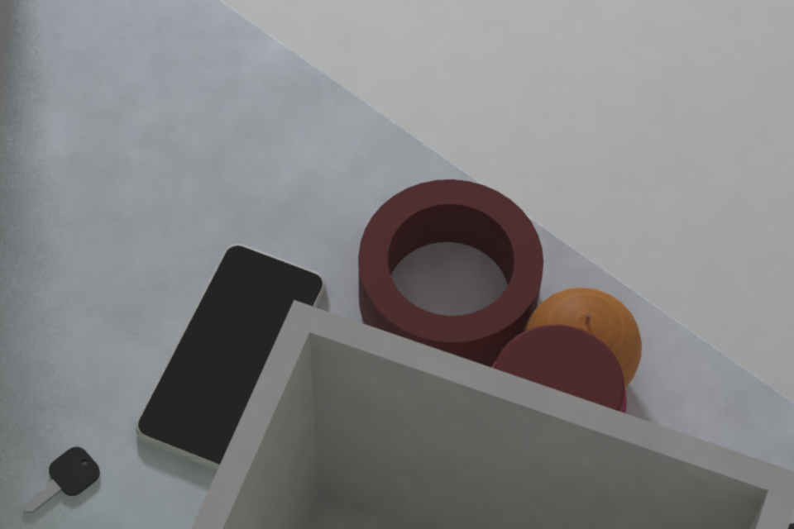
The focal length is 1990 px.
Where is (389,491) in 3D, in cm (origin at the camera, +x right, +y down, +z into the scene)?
(-0.4, 12.7, 111.7)

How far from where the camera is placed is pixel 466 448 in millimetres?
1025

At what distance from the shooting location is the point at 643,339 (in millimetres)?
1219

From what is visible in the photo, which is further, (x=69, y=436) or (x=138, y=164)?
(x=138, y=164)

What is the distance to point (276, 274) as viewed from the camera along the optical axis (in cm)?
122.7

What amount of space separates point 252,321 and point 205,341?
0.031m

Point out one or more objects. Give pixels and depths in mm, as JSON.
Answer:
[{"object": "phone", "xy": [223, 353], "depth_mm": 1201}]

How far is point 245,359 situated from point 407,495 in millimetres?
150

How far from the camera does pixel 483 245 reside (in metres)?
1.239

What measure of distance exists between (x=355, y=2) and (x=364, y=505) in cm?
124.7

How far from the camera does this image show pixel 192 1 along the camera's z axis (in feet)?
4.375

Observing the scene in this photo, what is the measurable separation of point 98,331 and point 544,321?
10.82 inches

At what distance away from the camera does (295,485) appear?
107.8cm

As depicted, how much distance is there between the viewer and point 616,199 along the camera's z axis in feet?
7.198

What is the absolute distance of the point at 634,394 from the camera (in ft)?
3.942

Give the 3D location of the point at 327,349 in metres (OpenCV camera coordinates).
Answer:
(-0.034, 0.042, 0.982)

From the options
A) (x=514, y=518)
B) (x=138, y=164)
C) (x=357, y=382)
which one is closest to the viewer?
(x=357, y=382)

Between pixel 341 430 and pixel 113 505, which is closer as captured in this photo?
pixel 341 430
